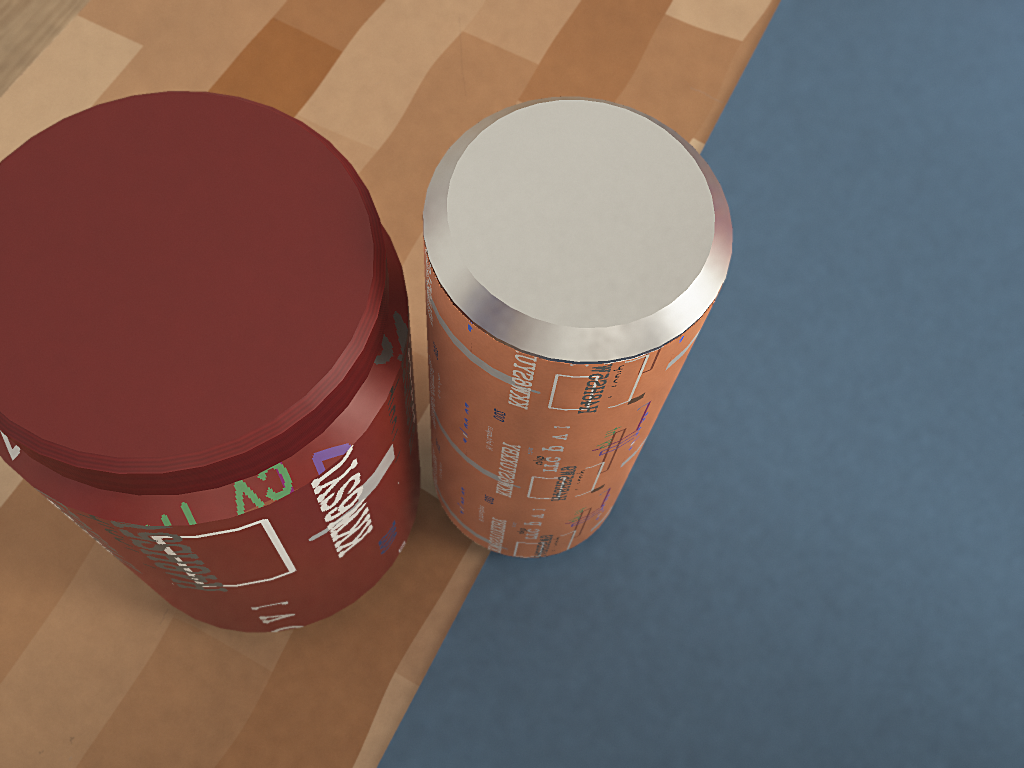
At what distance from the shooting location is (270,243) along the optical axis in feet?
0.583

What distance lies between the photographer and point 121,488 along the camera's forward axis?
0.556 ft

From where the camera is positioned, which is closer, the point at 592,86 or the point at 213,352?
the point at 213,352

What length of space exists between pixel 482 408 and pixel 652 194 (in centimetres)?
5.1

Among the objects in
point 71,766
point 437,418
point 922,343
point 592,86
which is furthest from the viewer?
point 592,86

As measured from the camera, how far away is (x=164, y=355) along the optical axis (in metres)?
0.168

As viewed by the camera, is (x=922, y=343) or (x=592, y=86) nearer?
(x=922, y=343)

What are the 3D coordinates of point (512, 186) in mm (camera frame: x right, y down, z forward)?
(0, -33, 173)

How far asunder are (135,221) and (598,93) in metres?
0.211

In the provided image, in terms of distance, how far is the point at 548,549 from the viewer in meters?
0.273

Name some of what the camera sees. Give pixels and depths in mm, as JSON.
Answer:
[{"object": "jar", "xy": [209, 354], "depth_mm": 169}]

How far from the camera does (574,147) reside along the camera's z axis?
177 mm

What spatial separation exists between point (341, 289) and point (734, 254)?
18.4 cm

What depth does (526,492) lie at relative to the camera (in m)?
0.228

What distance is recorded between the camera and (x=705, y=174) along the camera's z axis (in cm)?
17.7

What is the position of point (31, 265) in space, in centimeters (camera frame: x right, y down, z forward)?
(-8.1, -2.0, 17.3)

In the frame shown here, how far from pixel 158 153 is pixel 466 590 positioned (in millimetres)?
146

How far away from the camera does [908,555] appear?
0.291m
